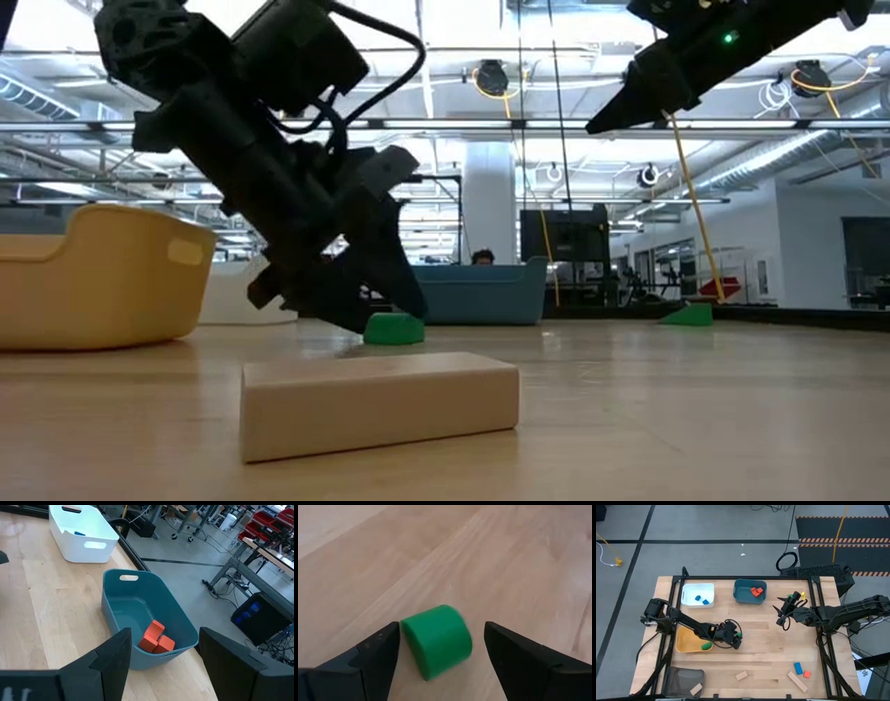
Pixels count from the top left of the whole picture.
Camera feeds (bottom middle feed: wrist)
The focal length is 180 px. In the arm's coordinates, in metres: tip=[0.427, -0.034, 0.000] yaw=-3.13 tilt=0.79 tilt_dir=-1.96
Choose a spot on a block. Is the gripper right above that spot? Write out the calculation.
Block: at (438, 640)
Spot straight below the gripper: (440, 632)
Gap right in the picture ≈ -0.006 m
Gap up in the picture ≈ -0.007 m
Picture right, in the arm's axes = (cos(yaw), sin(yaw)) = (cos(-3.13), sin(-3.13)) = (-1.000, -0.012)
Picture up, in the arm's axes = (-sin(yaw), cos(yaw)) = (0.012, -1.000)
Move = gap right × picture right + gap up × picture up = -0.006 × (-1.000, -0.012) + (-0.007) × (0.012, -1.000) = (0.006, 0.007) m
Target = tip + move = (0.427, -0.034) + (0.006, 0.007) = (0.433, -0.027) m
Distance to move = √(0.006² + 0.007²) = 0.009 m
Lined up (within 0.02 m)? 0.009 < 0.02, so yes
